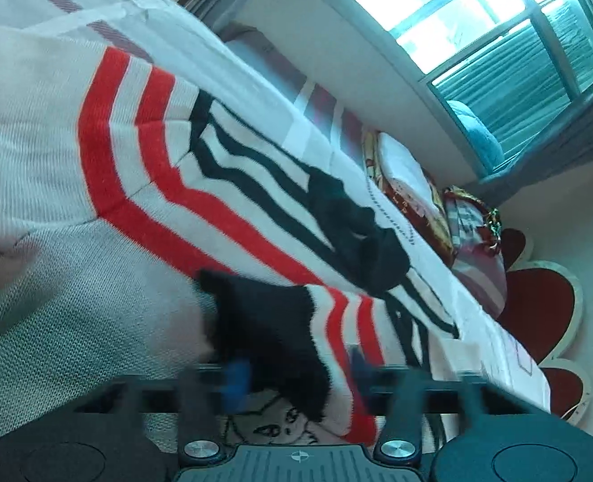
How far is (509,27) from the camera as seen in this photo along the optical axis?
131.6 centimetres

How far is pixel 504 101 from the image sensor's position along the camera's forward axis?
2.589 m

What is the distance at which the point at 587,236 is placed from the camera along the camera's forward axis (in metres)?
1.523

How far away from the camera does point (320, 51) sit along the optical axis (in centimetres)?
151.6

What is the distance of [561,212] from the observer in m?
1.773

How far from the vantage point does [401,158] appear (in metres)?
1.406

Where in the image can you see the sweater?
[31, 150]

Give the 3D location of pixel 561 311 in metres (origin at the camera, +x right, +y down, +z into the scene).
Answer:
(1.441, 0.343, 1.388)

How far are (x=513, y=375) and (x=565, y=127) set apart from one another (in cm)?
179.7

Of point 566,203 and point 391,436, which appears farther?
point 566,203

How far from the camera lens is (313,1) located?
134.8 cm

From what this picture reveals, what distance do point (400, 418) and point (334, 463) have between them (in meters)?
0.022

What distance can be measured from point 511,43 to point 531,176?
1083 millimetres

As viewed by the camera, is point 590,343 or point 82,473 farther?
point 590,343

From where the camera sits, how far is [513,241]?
1.923m

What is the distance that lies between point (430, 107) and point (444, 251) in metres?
0.852

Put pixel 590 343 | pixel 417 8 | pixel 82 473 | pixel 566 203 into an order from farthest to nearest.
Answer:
pixel 566 203 → pixel 417 8 → pixel 590 343 → pixel 82 473

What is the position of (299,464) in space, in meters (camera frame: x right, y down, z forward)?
(0.000, 0.044, 0.056)
